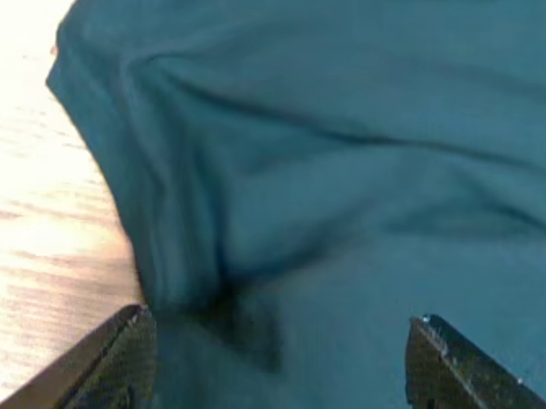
range to the cloth at (434, 103) from gripper tips - 17.5 centimetres
